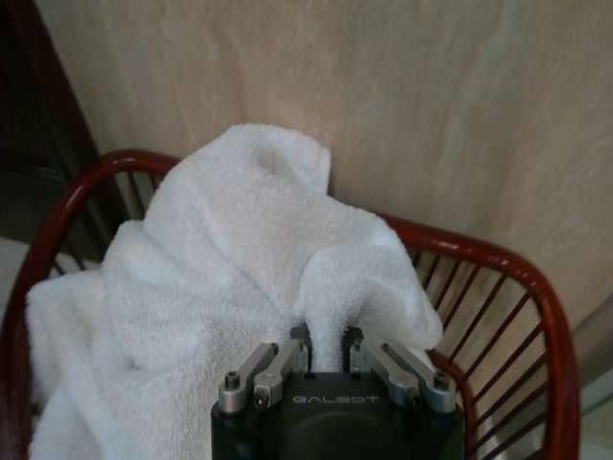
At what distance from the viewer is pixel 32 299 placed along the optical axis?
21.6 cm

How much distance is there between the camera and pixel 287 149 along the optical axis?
0.246m

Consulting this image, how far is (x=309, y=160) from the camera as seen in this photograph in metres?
0.247

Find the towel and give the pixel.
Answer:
(326,332)
